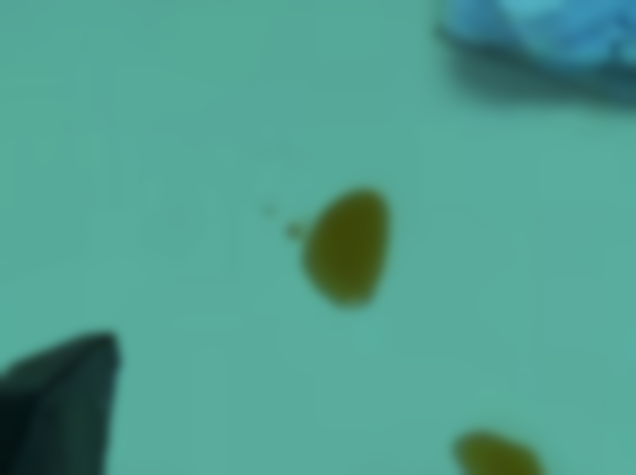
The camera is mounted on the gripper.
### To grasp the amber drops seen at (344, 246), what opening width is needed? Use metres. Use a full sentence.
The real width of the amber drops seen at (344, 246) is roughly 0.030 meters.

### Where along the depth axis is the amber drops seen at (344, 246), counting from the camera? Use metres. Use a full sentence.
The estimated depth of the amber drops seen at (344, 246) from the camera is 0.333 meters.

